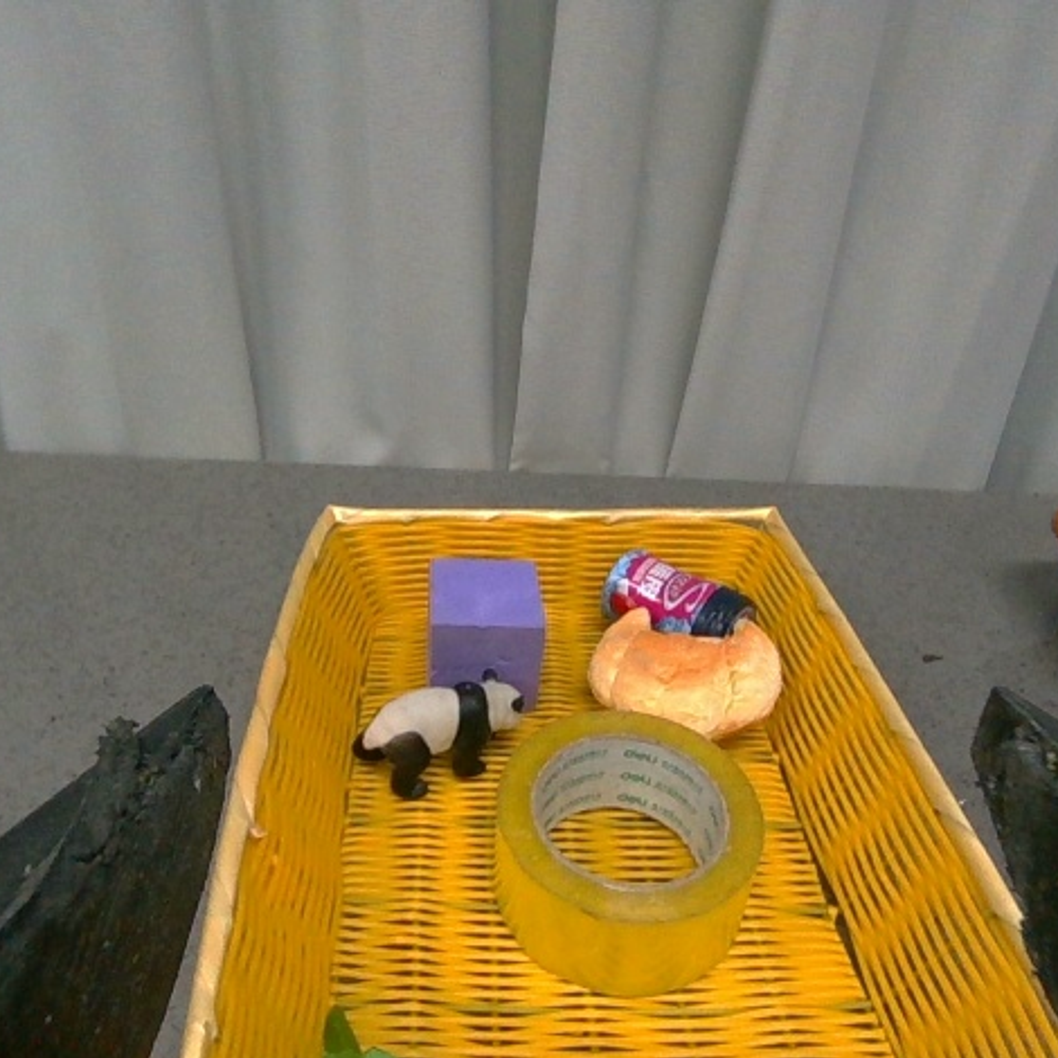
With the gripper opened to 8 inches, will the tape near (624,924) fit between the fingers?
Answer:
yes
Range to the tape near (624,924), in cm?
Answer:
It's about 33.3 centimetres away.
